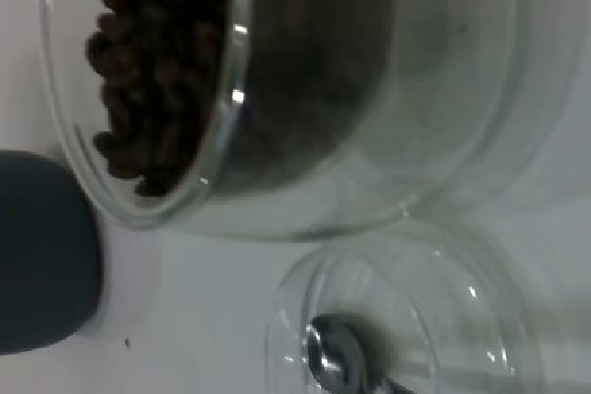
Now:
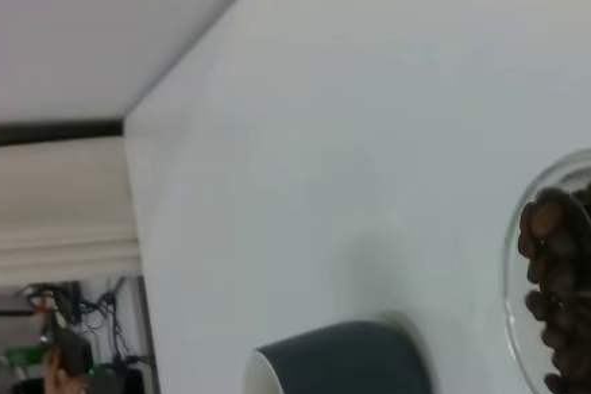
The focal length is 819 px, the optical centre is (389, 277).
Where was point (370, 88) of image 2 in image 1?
out of view
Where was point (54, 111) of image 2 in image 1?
out of view
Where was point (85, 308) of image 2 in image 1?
out of view
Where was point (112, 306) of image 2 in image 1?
out of view
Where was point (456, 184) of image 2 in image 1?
out of view
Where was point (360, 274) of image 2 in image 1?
[30, 101]
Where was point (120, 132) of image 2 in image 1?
out of view
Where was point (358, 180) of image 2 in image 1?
out of view
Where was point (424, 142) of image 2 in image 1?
out of view
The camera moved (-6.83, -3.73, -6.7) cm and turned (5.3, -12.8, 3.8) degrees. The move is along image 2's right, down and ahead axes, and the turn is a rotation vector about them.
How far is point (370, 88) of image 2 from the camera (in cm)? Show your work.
Same point in image 1: out of view, so can't triangulate
Estimated depth ≈ 47.0 cm
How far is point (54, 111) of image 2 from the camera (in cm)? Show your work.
Same point in image 1: out of view, so can't triangulate
Estimated depth ≈ 93.7 cm
